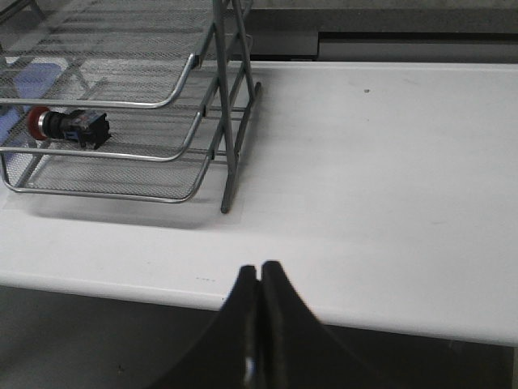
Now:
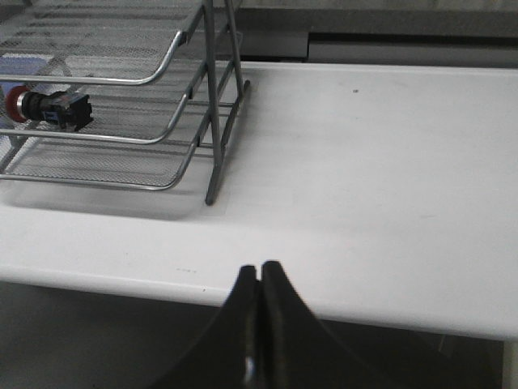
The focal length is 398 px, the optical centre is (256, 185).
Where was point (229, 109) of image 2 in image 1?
[241, 113]
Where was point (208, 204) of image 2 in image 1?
[223, 213]
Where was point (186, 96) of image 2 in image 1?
[200, 113]
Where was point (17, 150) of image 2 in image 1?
[37, 161]
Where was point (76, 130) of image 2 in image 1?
[95, 148]
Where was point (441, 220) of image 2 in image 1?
[451, 225]
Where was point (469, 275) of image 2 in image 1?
[478, 283]
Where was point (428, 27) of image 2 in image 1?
[440, 24]
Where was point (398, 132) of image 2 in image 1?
[409, 134]
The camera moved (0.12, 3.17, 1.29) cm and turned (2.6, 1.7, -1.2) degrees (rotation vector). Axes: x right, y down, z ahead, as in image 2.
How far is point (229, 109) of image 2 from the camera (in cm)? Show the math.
In image 1: (241, 113)
Lens distortion: small
With the camera's turn undone = (241, 113) rotated by (-2.6, -1.7, 1.2) degrees = (231, 131)
Shift in y = 131 - 109 = 22 px
Pixels from centre = 131 - 185 = -54 px
Depth = (focal length · move down - pixels from centre · move ahead) / shift = (398 · 3.17 - (-54) · 1.29) / 22 = (1261.66 - (-69.66)) / 22 = 1331.32 / 22 = 60.5 cm
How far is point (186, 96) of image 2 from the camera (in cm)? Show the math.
In image 1: (200, 113)
Lens distortion: small
With the camera's turn undone = (200, 113) rotated by (-2.6, -1.7, 1.2) degrees = (190, 130)
Shift in y = 130 - 96 = 34 px
Pixels from centre = 130 - 185 = -55 px
Depth = (focal length · move down - pixels from centre · move ahead) / shift = (398 · 3.17 - (-55) · 1.29) / 34 = (1261.66 - (-70.95)) / 34 = 1332.61 / 34 = 39.2 cm
